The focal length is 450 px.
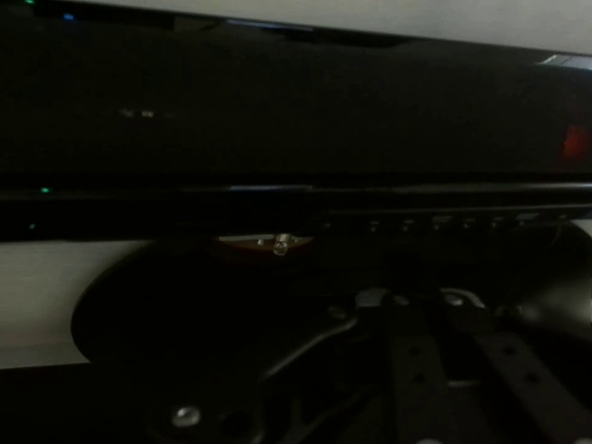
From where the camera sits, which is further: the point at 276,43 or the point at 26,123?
the point at 276,43

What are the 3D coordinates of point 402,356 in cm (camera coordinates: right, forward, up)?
(2.2, 9.2, -2.8)

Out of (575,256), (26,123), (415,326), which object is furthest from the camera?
(575,256)

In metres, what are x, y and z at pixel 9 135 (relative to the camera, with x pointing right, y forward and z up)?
(-0.082, 0.136, 0.025)

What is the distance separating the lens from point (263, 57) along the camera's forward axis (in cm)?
16.6

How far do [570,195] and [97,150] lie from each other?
6.87 inches

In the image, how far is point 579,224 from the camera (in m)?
0.326

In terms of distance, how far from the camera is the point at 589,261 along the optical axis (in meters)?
0.343

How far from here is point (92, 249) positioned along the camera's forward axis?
252mm

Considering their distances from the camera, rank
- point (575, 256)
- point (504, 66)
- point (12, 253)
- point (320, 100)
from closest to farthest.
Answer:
point (320, 100) < point (504, 66) < point (12, 253) < point (575, 256)

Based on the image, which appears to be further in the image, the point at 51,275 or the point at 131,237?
the point at 51,275

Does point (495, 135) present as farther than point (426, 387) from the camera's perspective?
Yes

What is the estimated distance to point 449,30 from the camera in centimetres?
20.8

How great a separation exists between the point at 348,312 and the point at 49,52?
0.123 m

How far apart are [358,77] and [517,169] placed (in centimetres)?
7.2

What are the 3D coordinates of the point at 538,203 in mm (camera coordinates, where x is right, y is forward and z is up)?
(95, 173, 7)

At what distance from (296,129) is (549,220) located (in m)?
0.112

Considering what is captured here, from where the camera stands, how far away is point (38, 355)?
0.298m

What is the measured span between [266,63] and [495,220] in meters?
0.106

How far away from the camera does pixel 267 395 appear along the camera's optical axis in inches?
3.56

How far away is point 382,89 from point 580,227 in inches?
9.62

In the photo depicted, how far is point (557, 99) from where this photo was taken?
193 mm

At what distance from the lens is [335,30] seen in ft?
0.593
